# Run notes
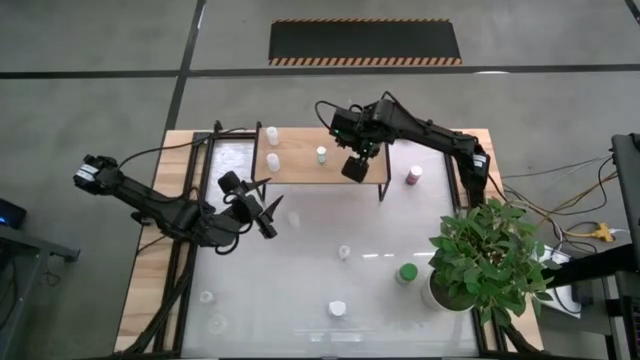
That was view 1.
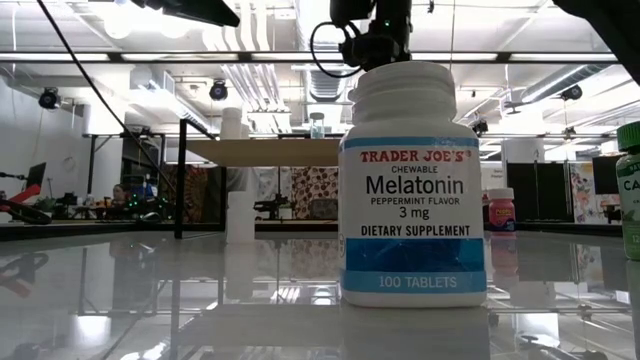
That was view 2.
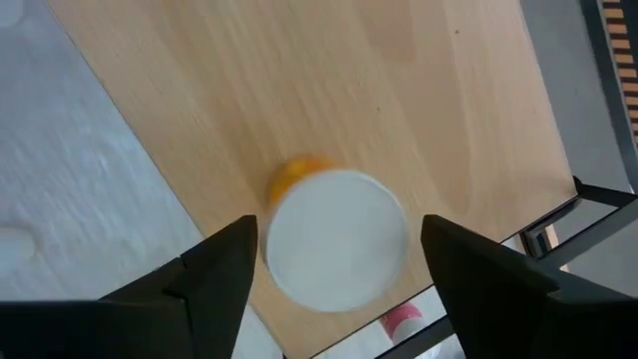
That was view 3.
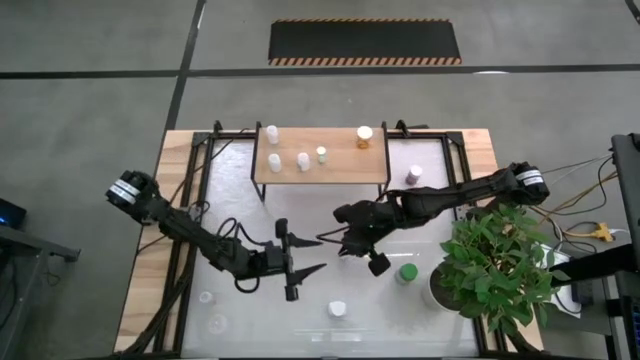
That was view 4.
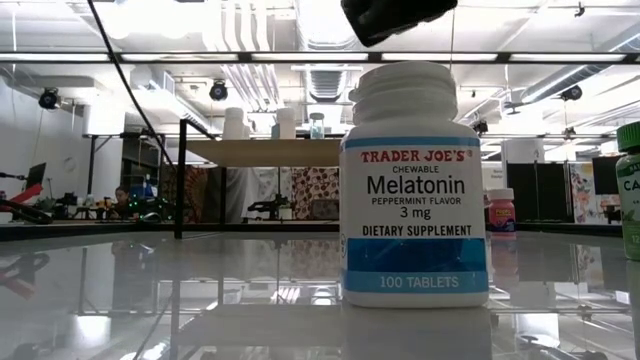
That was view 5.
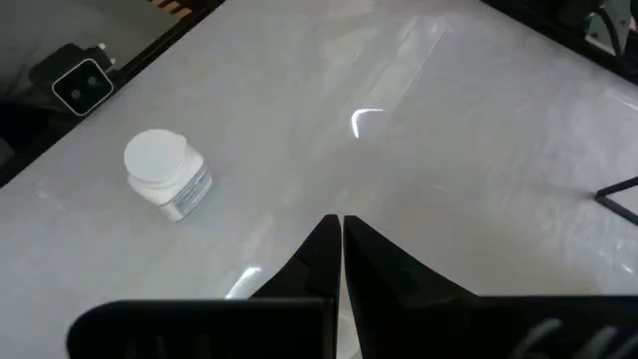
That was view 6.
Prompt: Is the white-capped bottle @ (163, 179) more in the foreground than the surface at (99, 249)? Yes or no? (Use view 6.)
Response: yes

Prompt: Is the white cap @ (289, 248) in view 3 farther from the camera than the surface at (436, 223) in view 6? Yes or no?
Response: no

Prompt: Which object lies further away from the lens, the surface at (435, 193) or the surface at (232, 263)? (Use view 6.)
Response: the surface at (435, 193)

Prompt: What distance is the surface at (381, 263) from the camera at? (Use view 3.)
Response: 0.114 m

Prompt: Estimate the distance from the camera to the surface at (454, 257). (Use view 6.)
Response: 0.296 m

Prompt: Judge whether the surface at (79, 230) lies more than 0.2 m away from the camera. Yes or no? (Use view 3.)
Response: yes

